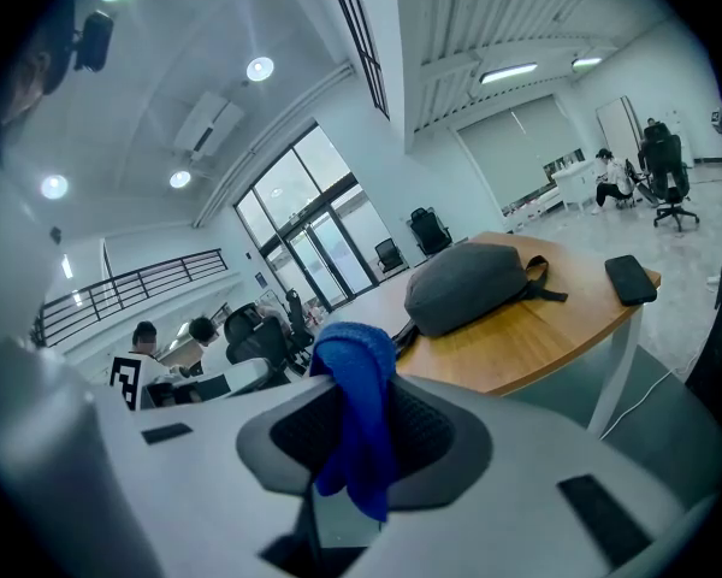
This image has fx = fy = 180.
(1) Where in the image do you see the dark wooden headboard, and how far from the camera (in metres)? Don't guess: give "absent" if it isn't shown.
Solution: absent
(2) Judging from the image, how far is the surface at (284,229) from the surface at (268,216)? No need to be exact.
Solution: 0.7 m.
